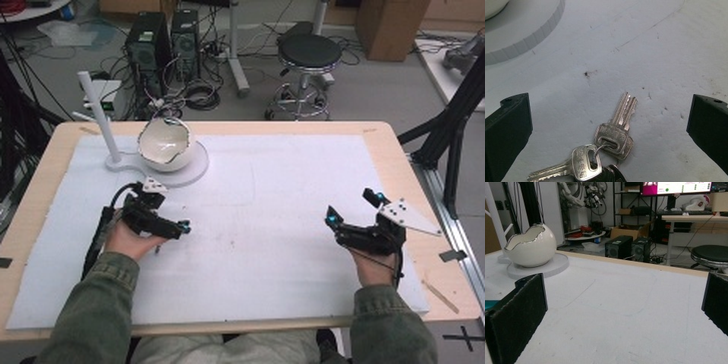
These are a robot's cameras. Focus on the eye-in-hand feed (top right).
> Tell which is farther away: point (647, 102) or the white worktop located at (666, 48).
Of point (647, 102) and the white worktop located at (666, 48), the one sitting further away is the white worktop located at (666, 48).
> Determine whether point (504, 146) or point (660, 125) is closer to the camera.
Checking point (504, 146) against point (660, 125), the one with less depth is point (504, 146).
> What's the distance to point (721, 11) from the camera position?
The picture puts point (721, 11) at a depth of 20.2 cm.
